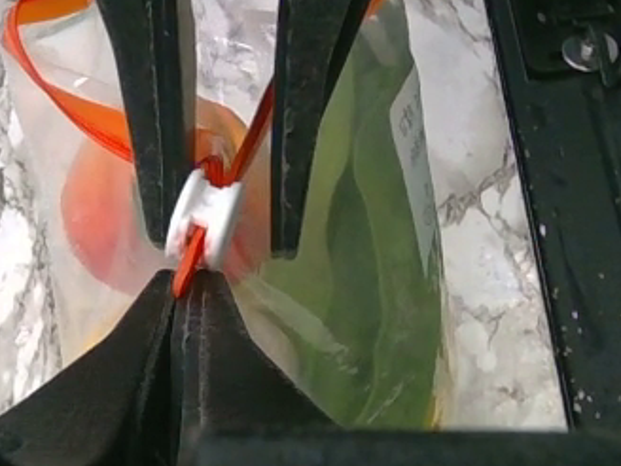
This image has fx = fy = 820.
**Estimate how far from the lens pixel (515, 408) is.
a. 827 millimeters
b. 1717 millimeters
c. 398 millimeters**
c

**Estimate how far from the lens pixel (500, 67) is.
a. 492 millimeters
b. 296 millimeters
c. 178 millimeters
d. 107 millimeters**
a

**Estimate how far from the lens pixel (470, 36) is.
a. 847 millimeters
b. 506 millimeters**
b

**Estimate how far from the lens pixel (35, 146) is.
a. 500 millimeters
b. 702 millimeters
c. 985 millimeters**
a

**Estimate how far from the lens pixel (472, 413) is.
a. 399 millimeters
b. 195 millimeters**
a

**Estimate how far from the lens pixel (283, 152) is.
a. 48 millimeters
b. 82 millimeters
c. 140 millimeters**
c

